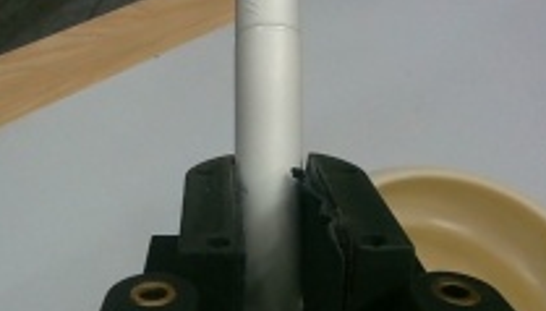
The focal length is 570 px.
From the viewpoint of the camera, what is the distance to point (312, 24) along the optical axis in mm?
436

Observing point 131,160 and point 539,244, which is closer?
point 539,244

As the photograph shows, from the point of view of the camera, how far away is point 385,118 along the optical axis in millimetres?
368

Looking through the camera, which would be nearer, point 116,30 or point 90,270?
point 90,270

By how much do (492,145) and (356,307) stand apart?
0.315 meters

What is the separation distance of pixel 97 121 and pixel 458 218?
223 millimetres

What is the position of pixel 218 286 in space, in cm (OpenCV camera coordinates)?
(-0.7, 1.6, 7.0)

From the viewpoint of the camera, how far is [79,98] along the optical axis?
0.357m

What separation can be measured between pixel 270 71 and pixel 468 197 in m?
0.135

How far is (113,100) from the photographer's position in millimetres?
358

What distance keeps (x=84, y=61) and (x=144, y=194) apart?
0.160m

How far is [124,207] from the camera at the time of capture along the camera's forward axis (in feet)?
0.979

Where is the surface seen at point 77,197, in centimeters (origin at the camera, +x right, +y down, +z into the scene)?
(-10.7, 2.3, 30.0)

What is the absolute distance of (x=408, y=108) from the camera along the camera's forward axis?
1.237ft

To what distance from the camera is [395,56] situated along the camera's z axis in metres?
0.416

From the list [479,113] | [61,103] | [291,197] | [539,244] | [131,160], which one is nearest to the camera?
[291,197]

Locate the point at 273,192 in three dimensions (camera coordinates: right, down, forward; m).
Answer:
(0.000, 0.006, 0.090)

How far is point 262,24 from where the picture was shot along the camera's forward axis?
9.2 cm

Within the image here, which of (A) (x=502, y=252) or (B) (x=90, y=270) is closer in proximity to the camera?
(A) (x=502, y=252)

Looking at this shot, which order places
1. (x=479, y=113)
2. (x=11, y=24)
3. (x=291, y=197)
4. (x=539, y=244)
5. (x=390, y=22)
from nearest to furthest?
(x=291, y=197)
(x=539, y=244)
(x=479, y=113)
(x=390, y=22)
(x=11, y=24)

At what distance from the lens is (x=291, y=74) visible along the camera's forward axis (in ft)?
0.303

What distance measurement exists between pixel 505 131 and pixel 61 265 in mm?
275

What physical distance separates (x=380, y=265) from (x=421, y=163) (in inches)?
11.11
